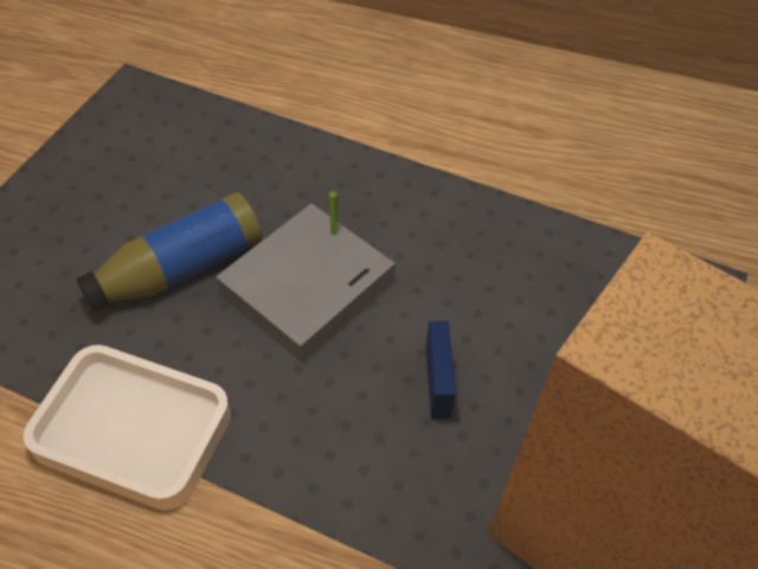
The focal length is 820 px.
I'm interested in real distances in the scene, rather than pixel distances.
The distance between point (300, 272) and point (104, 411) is 183 millimetres.
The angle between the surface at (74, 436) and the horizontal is 0°.
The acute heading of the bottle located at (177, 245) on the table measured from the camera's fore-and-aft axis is 53°.
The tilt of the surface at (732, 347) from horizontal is 0°.
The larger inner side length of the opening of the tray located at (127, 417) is 113 millimetres.
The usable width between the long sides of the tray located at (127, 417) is 81 millimetres.
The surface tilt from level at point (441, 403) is 90°.
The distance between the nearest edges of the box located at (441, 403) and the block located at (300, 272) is 61 millimetres.
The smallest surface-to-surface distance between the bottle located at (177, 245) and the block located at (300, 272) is 6 millimetres.
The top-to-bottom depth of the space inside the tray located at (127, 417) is 15 millimetres.
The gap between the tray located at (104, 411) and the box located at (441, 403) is 150 millimetres.
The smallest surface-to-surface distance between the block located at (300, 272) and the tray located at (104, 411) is 63 millimetres.
